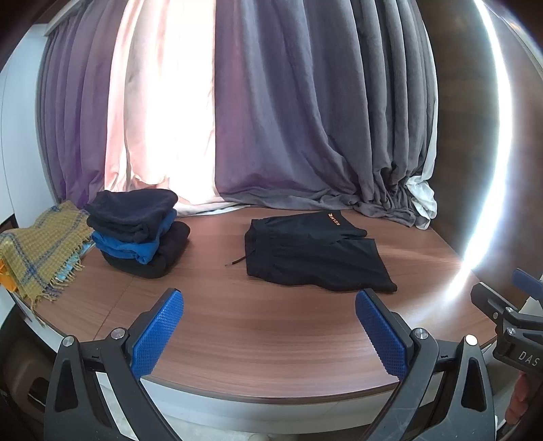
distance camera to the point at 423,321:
0.284 m
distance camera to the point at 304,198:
0.709 m
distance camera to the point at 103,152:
0.590 m
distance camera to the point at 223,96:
0.560 m
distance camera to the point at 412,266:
0.426 m
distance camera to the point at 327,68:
0.483 m
